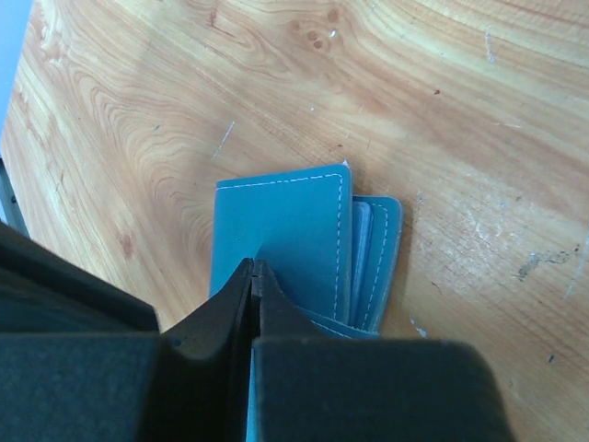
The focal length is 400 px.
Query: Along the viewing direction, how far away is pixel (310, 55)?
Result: 15.6 cm
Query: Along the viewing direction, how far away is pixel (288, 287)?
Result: 14.1 cm
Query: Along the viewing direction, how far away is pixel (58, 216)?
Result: 32.4 cm
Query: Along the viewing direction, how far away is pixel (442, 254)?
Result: 12.0 cm
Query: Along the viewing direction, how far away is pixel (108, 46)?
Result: 27.7 cm
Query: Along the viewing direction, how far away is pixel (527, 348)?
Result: 10.5 cm
